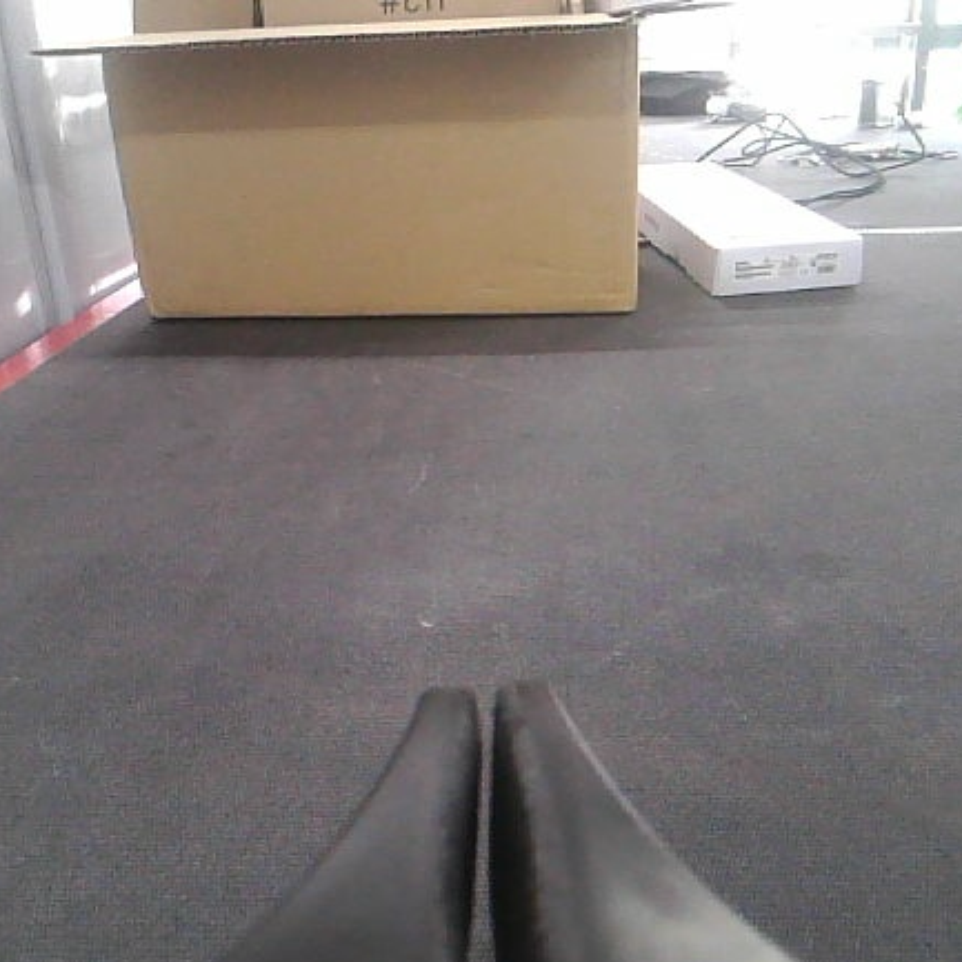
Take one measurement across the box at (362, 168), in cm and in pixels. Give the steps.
Actual span ~ 44.5 cm
Opposite edges: (122, 176), (633, 161)
Span in the image = sqrt((633 - 122)**2 + (176 - 161)**2) = 511 px
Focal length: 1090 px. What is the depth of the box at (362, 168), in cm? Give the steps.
Distance = focal length * actual span / span in the image = 1090 * 44.5 / 511 = 94.9 cm
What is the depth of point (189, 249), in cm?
99.0
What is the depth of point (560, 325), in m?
0.960
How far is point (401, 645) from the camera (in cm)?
47.6
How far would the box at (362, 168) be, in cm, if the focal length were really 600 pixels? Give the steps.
Distance = focal length * actual span / span in the image = 600 * 44.5 / 511 = 52.3 cm
